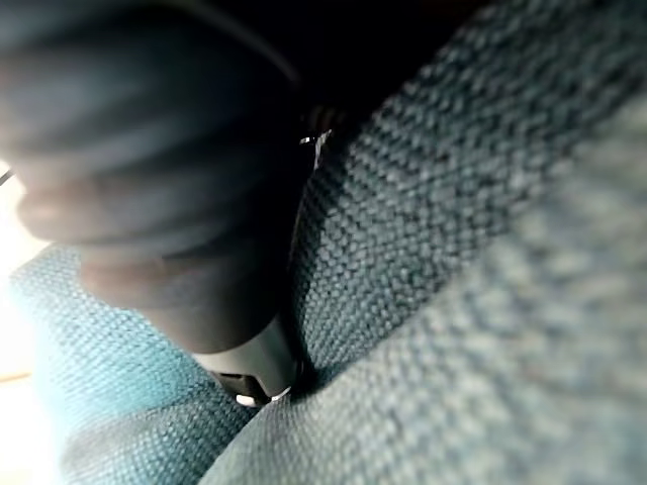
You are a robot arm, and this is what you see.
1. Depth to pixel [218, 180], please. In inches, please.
1.8
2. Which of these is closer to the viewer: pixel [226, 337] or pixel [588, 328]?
pixel [588, 328]
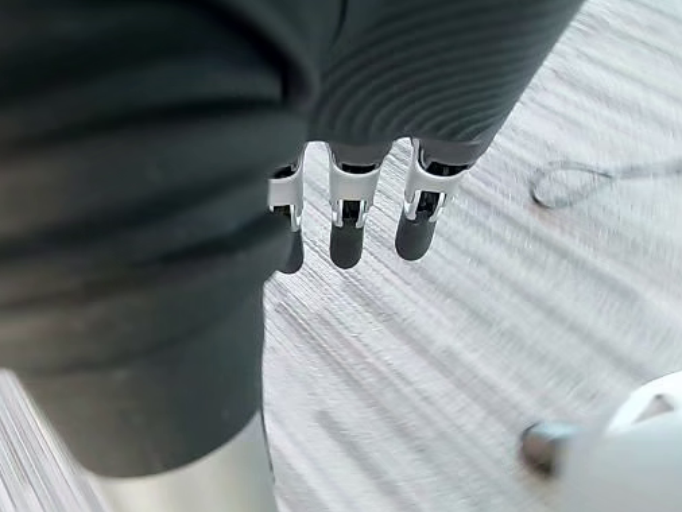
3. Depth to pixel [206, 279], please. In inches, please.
2.4
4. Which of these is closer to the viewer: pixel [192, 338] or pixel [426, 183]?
pixel [192, 338]
